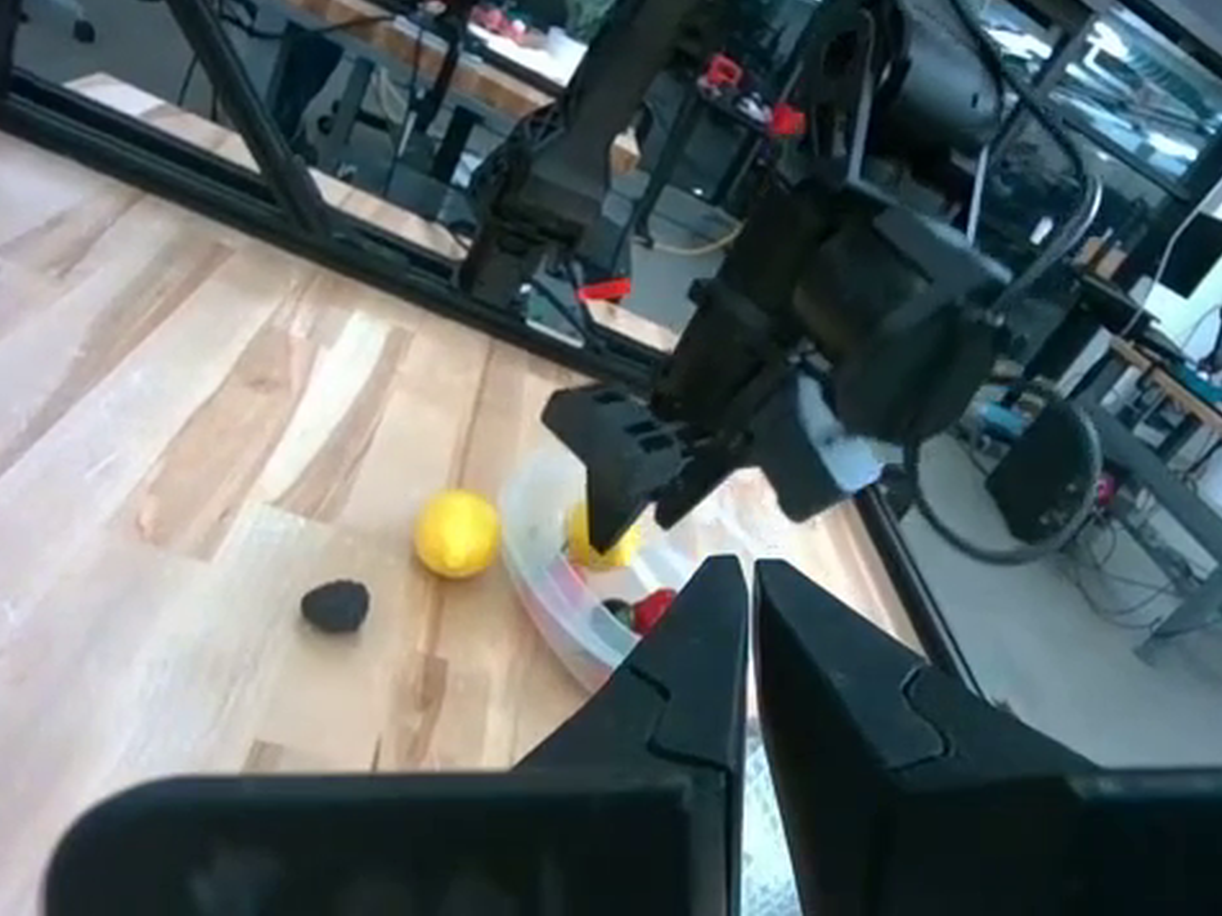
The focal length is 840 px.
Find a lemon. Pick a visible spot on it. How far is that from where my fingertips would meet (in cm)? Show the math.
Where the fingertips would meet: at (768, 593), depth ≈ 10.9 cm
Lemon: at (454, 531), depth ≈ 40.4 cm
Ahead = object depth - fingertip depth = 40.4 - 10.9 = 29.5 cm
Right of the fingertips ≈ -12.3 cm
Down from the fingertips ≈ 2.1 cm
Straight-line distance = sqrt(ahead^2 + right^2 + down^2) = sqrt(29.5^2 + (-12.3)^2 + 2.1^2) = 32.0 cm
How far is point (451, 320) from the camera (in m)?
0.654
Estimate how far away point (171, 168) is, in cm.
59.3
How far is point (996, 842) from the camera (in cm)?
4.4
